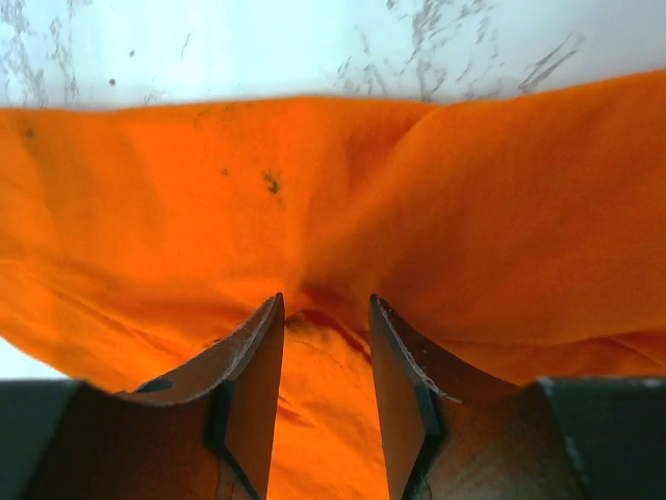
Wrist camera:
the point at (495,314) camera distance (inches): 4.8
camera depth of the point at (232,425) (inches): 2.8
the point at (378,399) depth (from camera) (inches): 4.8
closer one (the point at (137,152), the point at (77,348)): point at (137,152)
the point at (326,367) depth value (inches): 6.5
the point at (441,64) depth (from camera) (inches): 5.0
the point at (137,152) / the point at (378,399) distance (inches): 6.6
